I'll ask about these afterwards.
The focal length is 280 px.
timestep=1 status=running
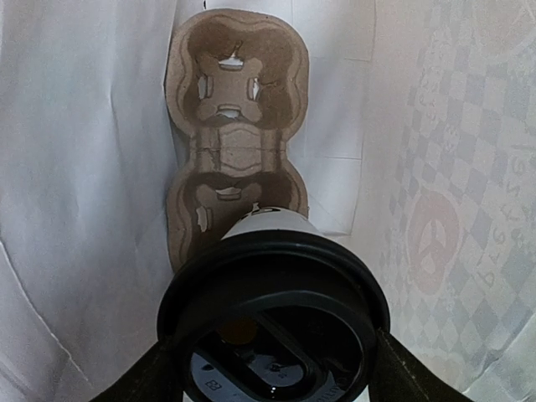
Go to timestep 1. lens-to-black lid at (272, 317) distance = 7.9 cm
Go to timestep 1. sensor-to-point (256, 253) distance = 8.7 cm
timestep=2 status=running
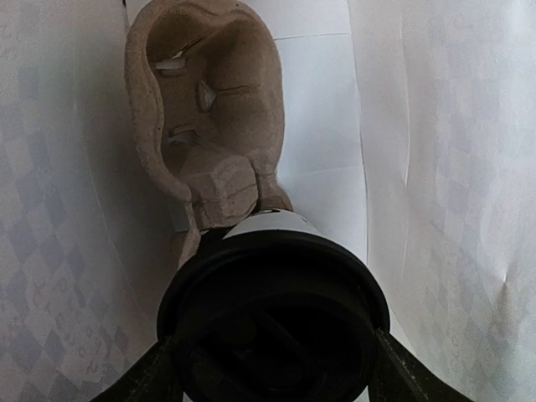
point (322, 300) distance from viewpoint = 7.5 cm
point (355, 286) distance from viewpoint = 9.1 cm
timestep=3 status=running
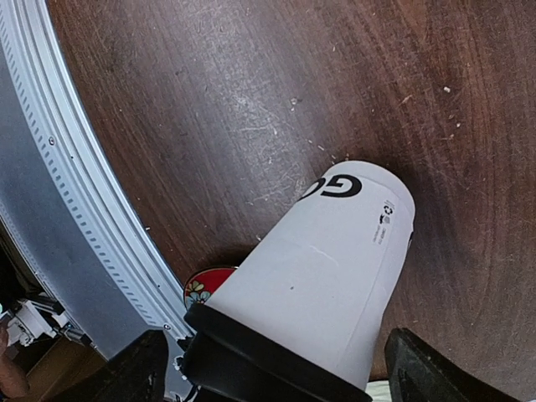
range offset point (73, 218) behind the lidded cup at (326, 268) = 21.1 cm
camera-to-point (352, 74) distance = 14.4 cm
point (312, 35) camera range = 14.0 cm
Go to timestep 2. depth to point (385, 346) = 7.8 cm
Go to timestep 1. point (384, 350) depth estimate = 7.8 cm
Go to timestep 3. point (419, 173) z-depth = 15.7 cm
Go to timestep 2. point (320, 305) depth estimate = 7.5 cm
